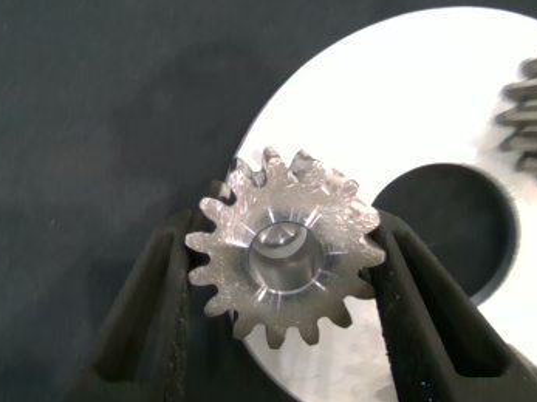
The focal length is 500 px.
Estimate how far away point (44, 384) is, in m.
0.182
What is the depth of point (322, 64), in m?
0.144
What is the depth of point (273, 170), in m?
0.101
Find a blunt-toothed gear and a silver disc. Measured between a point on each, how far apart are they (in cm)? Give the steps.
Blunt-toothed gear: at (263, 282), depth ≈ 10.6 cm
Silver disc: at (387, 107), depth ≈ 14.6 cm
Difference in the image plane ≈ 6.2 cm
Depth difference = 14.6 - 10.6 = 4.0 cm
Straight-line distance = √(difference in the image plane² + depth difference²) = √(6.2² + 4.0²) = 7.4 cm
